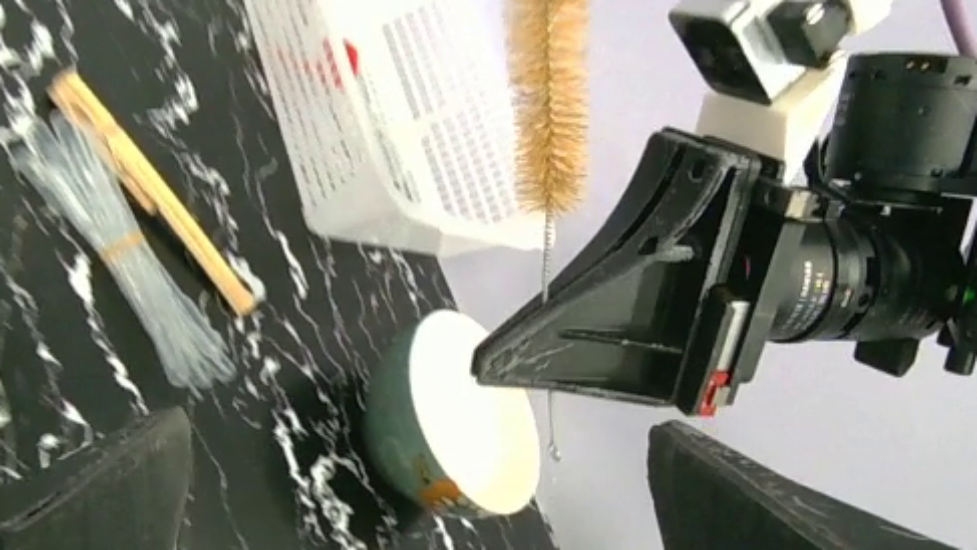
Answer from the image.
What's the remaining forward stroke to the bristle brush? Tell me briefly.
About 6.1 inches.
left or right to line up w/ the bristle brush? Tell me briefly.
Right, that's it.
